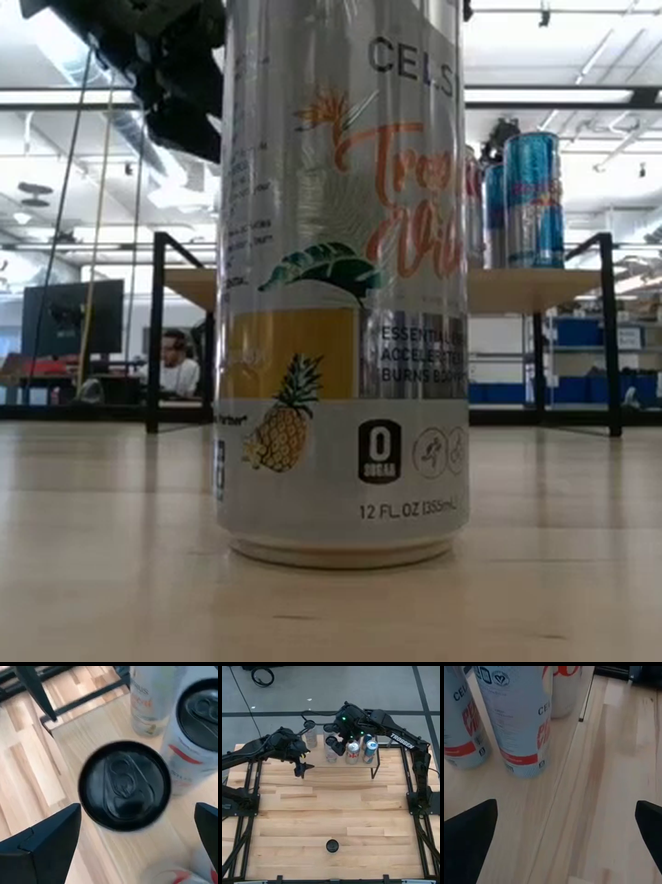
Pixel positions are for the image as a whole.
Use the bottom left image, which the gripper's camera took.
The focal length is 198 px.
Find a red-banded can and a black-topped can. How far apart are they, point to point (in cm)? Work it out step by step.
Red-banded can: pixel (214, 720), depth ≈ 12.3 cm
Black-topped can: pixel (125, 784), depth ≈ 11.5 cm
Difference across the image ≈ 6.9 cm
Depth difference = 12.3 − 11.5 = 0.8 cm
Distance = √(difference across the image² + depth difference²) = √(6.9² + 0.8²) = 6.9 cm
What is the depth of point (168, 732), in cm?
14.5
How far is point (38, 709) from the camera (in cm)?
49.1
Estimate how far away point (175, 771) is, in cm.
16.8
